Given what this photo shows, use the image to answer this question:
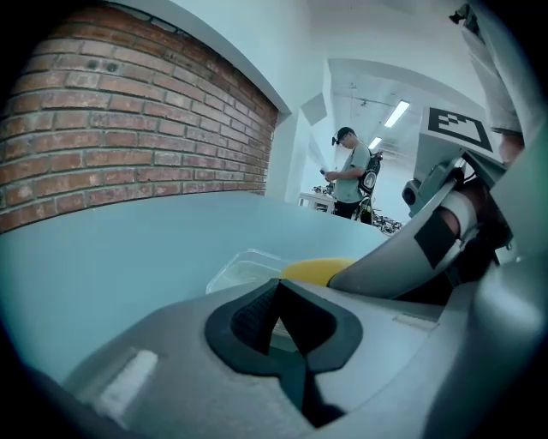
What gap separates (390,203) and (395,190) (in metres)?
0.480

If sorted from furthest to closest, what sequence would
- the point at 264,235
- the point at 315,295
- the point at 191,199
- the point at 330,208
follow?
the point at 330,208
the point at 191,199
the point at 264,235
the point at 315,295

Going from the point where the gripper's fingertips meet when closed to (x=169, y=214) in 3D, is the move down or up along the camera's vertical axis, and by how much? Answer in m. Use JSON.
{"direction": "up", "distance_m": 0.056}

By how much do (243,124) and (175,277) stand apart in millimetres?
830

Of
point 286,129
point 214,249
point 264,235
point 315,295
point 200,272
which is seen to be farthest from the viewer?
point 286,129

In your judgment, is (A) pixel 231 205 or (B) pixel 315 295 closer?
(B) pixel 315 295

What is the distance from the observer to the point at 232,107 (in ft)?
1.813

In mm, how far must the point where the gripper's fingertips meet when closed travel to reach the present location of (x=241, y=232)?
189

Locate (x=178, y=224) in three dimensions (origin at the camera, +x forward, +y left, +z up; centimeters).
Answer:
(25.0, 22.0, -1.9)

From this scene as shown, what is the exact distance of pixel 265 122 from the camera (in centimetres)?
83.0

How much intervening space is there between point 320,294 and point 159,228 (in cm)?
30.7

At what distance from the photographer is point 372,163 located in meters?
1.009

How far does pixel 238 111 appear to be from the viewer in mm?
597

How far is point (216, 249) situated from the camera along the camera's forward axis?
0.666 ft

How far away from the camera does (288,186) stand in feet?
3.473

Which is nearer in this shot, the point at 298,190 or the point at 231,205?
the point at 231,205

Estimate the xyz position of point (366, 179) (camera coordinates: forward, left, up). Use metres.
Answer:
(1.040, -0.853, 0.339)

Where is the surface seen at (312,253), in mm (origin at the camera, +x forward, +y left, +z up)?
(247, -74, -76)

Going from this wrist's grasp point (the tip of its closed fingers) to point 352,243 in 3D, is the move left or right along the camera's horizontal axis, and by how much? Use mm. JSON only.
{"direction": "right", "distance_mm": 201}

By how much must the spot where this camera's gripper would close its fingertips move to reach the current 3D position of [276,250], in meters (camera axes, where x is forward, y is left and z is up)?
(0.126, 0.008, -0.012)

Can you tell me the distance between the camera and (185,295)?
0.112 meters

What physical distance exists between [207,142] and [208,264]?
0.583 meters

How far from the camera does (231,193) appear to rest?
687mm

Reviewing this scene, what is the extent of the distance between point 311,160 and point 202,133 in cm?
221.5

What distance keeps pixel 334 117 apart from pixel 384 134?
1.898m

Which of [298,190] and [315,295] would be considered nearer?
[315,295]

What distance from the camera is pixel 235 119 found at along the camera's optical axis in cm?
60.0
